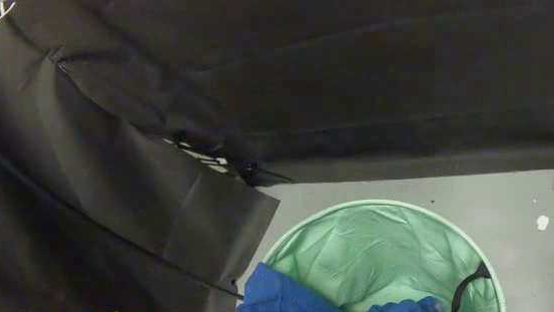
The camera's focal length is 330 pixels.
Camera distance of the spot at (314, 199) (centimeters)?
About 119.0 cm

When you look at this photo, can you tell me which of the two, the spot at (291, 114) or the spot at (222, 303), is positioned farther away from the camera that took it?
The spot at (222, 303)

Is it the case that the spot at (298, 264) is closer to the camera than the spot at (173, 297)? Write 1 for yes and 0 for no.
1

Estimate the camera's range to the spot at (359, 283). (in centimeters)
About 63.5 cm

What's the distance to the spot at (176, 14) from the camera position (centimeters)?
About 64.7 cm

